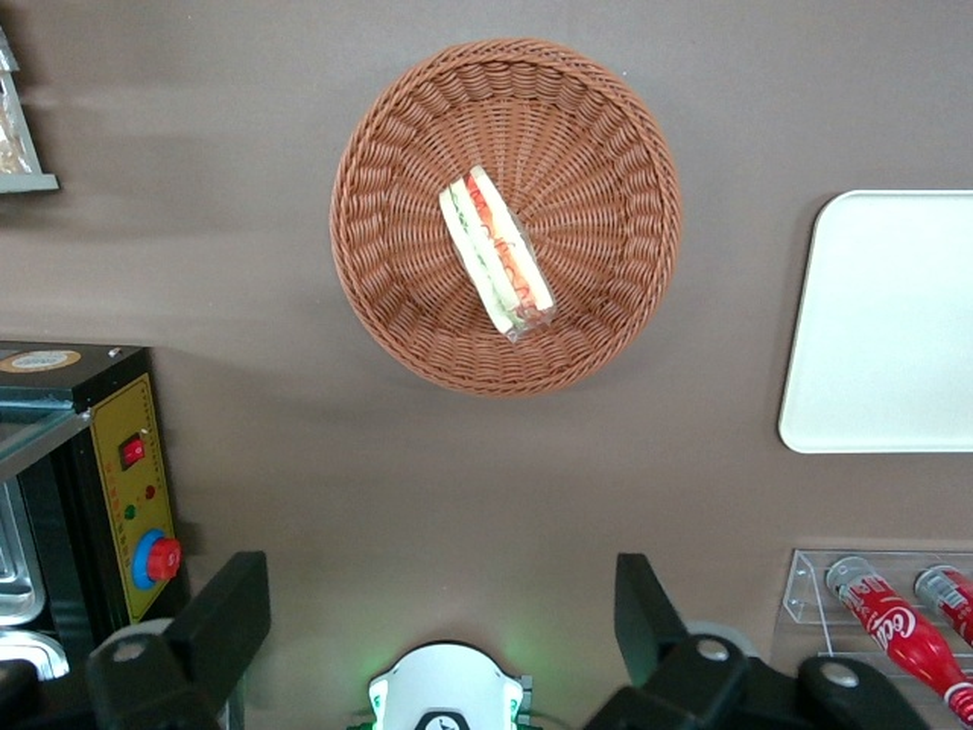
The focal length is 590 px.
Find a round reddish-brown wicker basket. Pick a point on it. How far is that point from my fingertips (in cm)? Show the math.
Where the fingertips would meet: pixel (446, 561), depth ≈ 16.3 cm
Round reddish-brown wicker basket: pixel (382, 274), depth ≈ 53.6 cm
Forward = object depth - fingertip depth = 53.6 - 16.3 = 37.3 cm
Right of the fingertips ≈ -8.6 cm
Down from the fingertips ≈ -14.2 cm
Distance = sqrt(forward^2 + right^2 + down^2) = sqrt(37.3^2 + (-8.6)^2 + (-14.2)^2) = 40.8 cm
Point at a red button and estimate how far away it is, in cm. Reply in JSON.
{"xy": [133, 450], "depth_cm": 55.0}
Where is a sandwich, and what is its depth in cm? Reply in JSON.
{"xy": [497, 253], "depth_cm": 46.1}
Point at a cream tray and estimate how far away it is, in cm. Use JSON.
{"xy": [890, 320], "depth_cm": 57.8}
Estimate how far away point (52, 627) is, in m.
0.535
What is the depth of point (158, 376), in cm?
59.0
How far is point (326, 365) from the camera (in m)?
0.589
